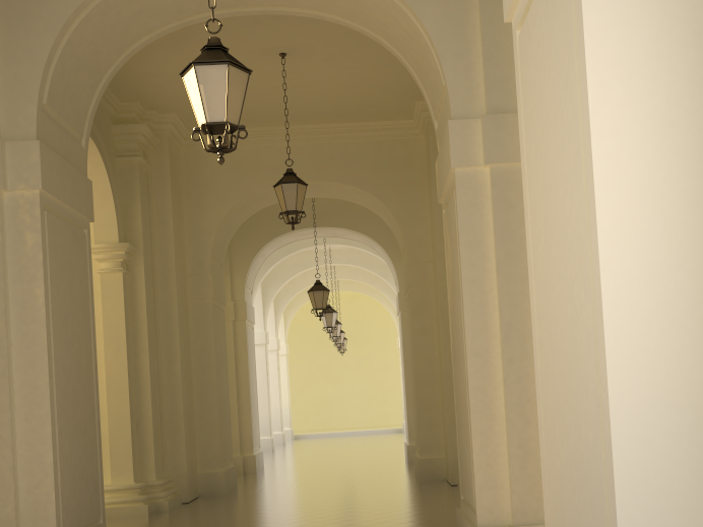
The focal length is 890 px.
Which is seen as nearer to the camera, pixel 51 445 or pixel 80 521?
pixel 51 445

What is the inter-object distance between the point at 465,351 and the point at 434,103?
2.68m

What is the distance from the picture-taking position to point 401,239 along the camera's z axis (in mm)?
16920

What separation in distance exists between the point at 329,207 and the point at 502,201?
13.5 m

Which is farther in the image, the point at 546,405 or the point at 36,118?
the point at 36,118

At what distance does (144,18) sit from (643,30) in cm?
669

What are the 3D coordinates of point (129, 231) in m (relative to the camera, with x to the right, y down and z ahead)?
(-3.57, -0.50, 14.78)

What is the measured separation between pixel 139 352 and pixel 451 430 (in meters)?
5.32

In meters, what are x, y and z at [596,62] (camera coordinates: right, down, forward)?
(0.91, -0.74, 3.37)

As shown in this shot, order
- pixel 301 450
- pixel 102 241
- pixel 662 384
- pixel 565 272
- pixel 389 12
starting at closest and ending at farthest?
pixel 662 384, pixel 565 272, pixel 389 12, pixel 102 241, pixel 301 450

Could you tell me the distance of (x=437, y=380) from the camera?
1608cm

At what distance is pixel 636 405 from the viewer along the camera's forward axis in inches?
125

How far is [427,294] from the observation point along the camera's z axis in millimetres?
16306

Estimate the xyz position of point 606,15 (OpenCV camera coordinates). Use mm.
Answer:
(954, -917, 3396)

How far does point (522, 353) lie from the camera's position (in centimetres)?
758

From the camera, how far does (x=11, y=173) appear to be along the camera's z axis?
795 centimetres

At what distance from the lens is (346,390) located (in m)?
42.5

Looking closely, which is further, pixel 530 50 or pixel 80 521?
pixel 80 521

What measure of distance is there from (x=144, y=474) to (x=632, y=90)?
1236 centimetres

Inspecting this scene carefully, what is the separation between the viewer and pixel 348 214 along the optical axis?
21142mm

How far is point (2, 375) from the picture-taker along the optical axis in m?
7.64

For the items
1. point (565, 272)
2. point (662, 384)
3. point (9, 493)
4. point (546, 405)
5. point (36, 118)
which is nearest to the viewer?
point (662, 384)

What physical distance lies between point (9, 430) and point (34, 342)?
77 cm
